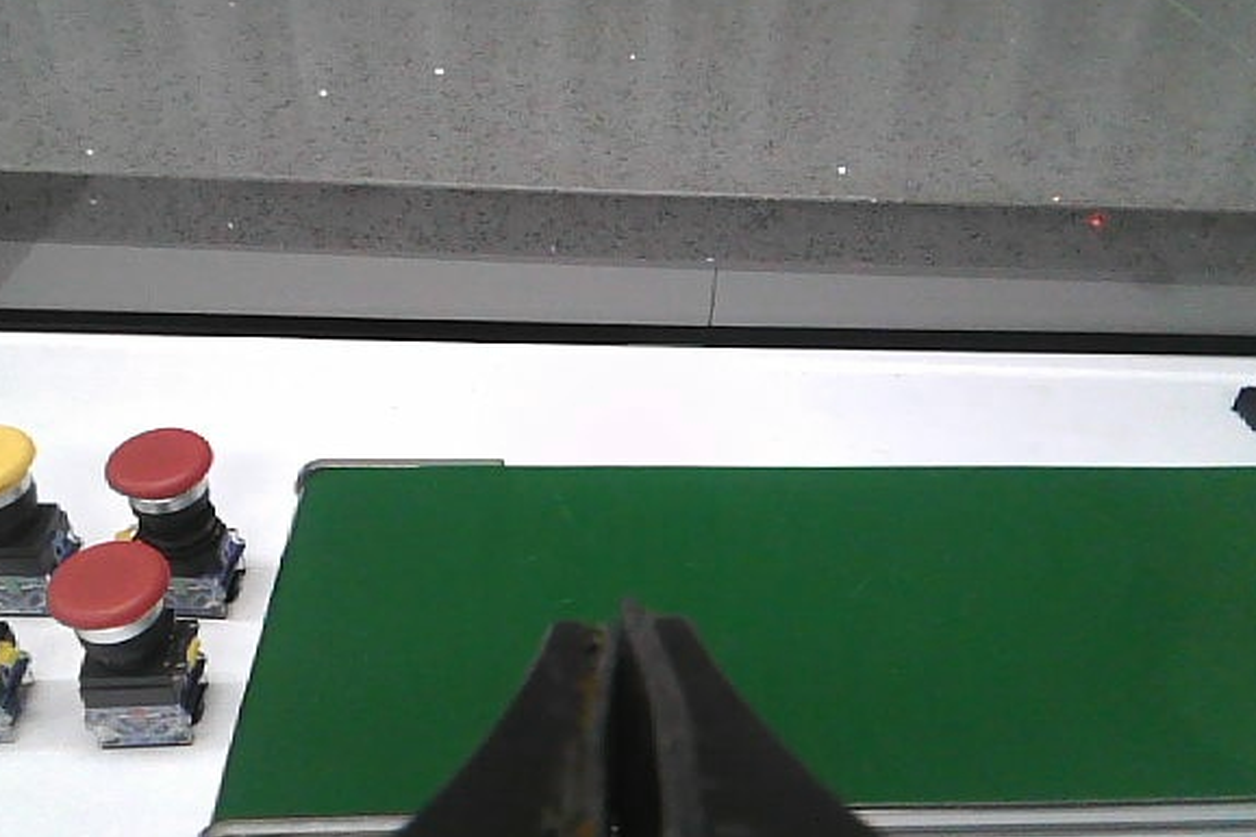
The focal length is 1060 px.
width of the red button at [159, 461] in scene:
3.7cm.
